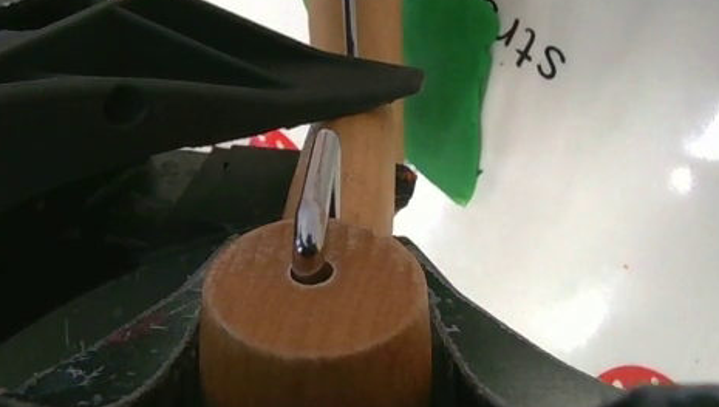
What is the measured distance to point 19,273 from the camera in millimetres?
146

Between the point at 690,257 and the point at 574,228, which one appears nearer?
the point at 690,257

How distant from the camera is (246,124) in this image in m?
0.15

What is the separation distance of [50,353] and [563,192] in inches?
6.48

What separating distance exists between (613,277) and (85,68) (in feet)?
0.57

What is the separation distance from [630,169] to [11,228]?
171 mm

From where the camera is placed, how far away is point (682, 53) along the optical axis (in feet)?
0.60

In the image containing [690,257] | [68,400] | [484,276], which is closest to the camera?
[68,400]

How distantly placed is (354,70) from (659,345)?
0.14 meters

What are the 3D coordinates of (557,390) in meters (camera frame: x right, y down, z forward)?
(0.020, 0.019, 0.071)

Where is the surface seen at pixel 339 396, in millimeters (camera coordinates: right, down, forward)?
(-3, 23, 83)

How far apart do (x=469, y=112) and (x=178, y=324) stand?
0.17 meters

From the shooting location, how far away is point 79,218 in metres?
0.16

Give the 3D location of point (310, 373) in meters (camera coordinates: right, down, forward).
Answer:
(-0.006, 0.020, 0.082)

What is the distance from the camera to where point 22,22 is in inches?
6.01

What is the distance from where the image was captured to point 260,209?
6.65 inches

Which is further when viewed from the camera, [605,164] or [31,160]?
[605,164]

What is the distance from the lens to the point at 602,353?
0.24 meters

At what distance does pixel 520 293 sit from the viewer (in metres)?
0.26

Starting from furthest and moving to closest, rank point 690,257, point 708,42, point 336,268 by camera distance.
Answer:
point 690,257, point 708,42, point 336,268

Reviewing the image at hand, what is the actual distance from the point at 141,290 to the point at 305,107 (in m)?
0.05

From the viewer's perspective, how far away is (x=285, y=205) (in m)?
0.17

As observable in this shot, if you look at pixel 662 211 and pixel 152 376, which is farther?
pixel 662 211
